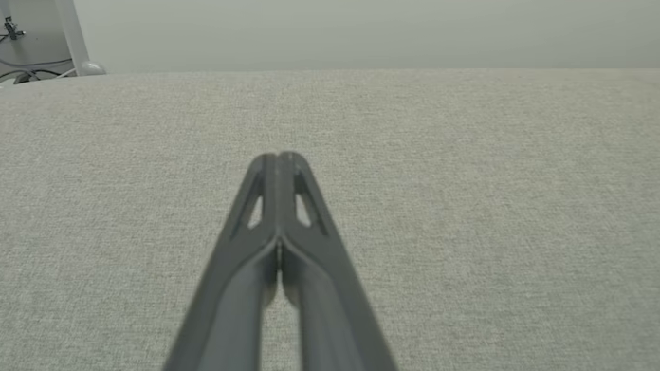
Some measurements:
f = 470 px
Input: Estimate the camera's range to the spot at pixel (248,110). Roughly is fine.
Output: That's 36 centimetres.
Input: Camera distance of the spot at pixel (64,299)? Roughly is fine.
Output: Approximately 23 centimetres.
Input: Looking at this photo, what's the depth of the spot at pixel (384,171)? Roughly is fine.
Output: The spot at pixel (384,171) sits about 31 centimetres away.
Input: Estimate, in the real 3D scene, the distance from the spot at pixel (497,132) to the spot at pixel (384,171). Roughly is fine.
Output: About 10 centimetres.
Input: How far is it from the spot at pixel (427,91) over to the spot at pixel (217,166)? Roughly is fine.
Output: approx 19 centimetres
